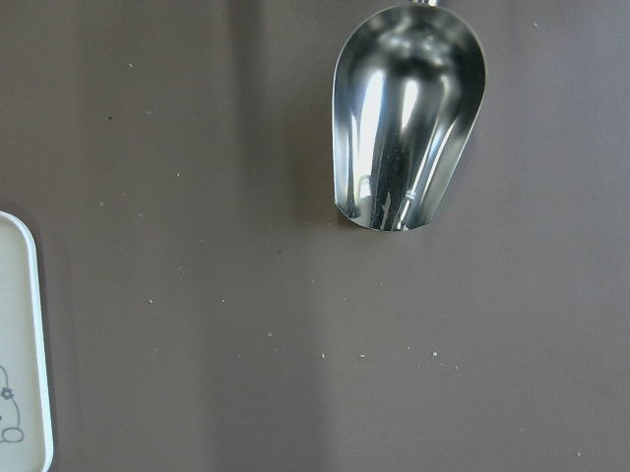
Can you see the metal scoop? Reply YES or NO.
YES
